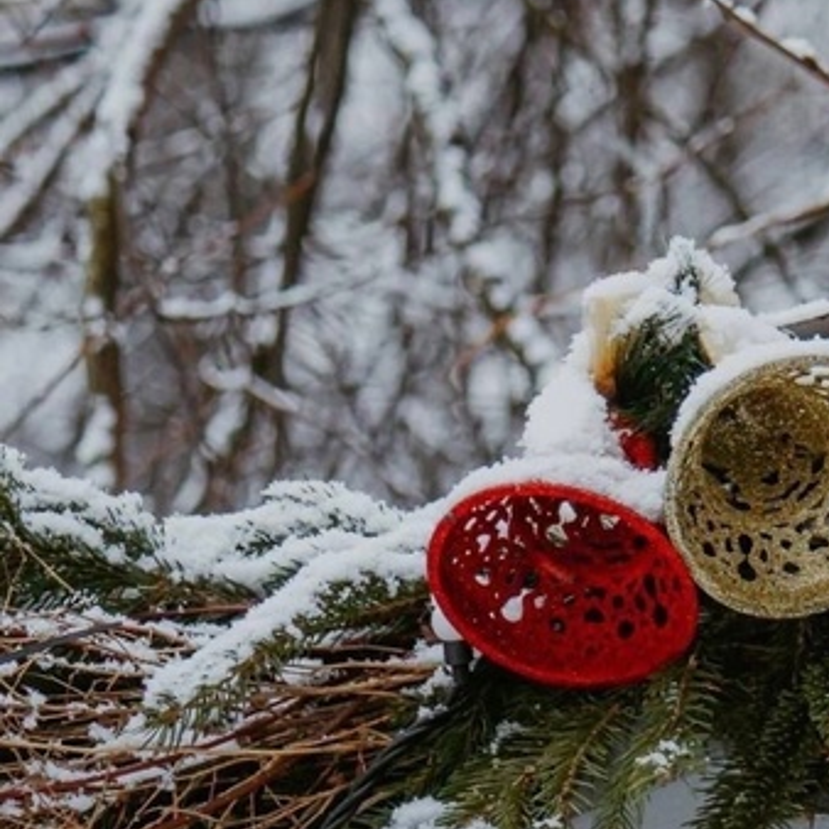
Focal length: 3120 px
<question>How long does the red crocheted bell ornament near (562,584) measure from end to end? Use a full sentence.</question>
<answer>The physical length of the red crocheted bell ornament near (562,584) comes to roughly 0.11m.</answer>
<question>Distance from the gold crocheted bell ornament near (798,484) to the red crocheted bell ornament near (562,584)? Use a full sentence.</question>
<answer>The straight-line distance between the red crocheted bell ornament near (562,584) and the gold crocheted bell ornament near (798,484) is 0.11m.</answer>
<question>How far from the camera would you say the gold crocheted bell ornament near (798,484) is? Use a full sentence.</question>
<answer>From the lens, the gold crocheted bell ornament near (798,484) is about 1.23m away.</answer>
